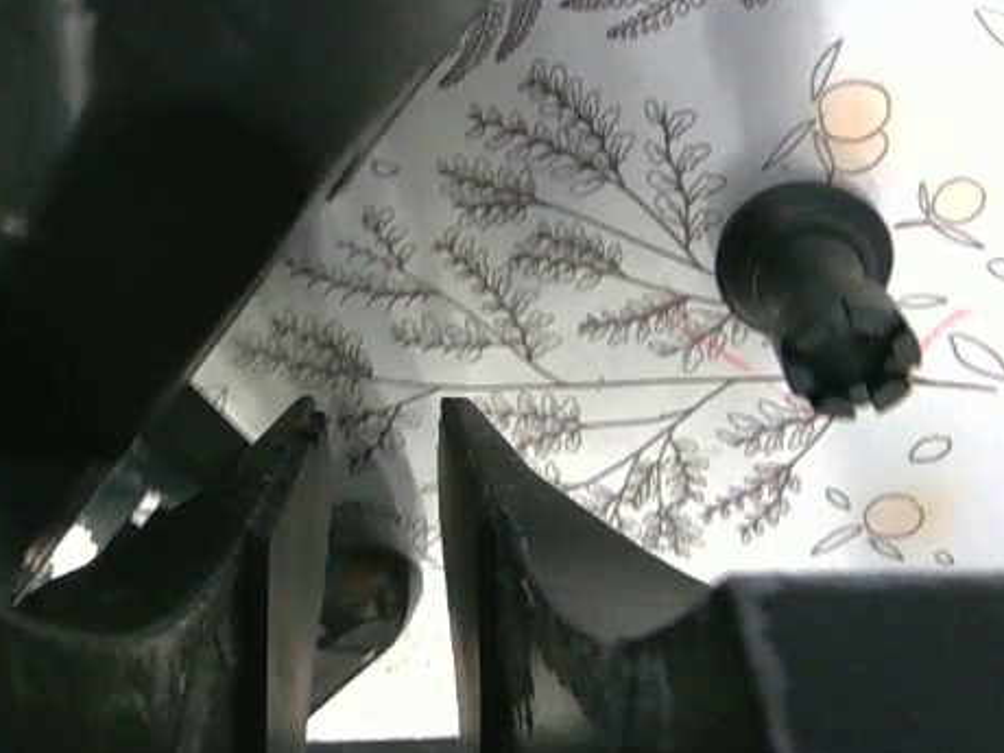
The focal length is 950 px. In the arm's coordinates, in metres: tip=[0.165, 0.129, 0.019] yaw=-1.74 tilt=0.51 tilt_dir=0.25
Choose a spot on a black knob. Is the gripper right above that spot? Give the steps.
Black knob: at (804, 243)
Going straight down, the gripper lands at: (403, 370)
Error right in the image ≈ 0.058 m
Error up in the image ≈ 0.032 m
Image right, in the arm's axes = (cos(yaw), sin(yaw)) = (cos(-1.74), sin(-1.74)) = (-0.168, -0.986)
Image up, in the arm's axes = (-sin(yaw), cos(yaw)) = (0.986, -0.168)
Move = error right × image right + error up × image up = 0.058 × (-0.168, -0.986) + 0.032 × (0.986, -0.168) = (0.022, -0.063) m
Goal = tip + move = (0.165, 0.129) + (0.022, -0.063) = (0.187, 0.066) m
Length of the move = √(0.022² + (-0.063)²) = 0.067 m
Lined up (within 0.02 m)? 0.067 ≥ 0.02, so no
